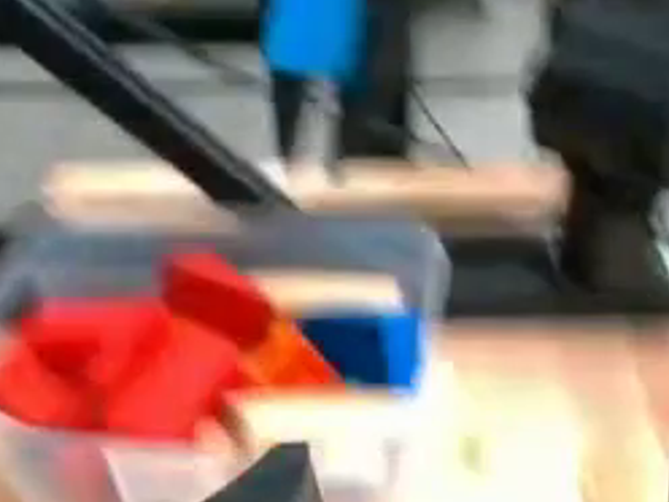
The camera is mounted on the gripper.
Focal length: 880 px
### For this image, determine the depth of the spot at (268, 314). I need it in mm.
Approx. 413 millimeters

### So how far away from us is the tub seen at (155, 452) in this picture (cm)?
Approx. 34.8 centimeters

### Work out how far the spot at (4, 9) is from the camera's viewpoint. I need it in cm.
Approx. 40.4 centimeters

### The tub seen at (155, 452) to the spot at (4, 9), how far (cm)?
Approx. 20.3 centimeters

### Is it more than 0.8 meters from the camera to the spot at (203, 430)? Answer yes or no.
No

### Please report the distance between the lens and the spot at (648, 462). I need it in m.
Approx. 0.397 meters

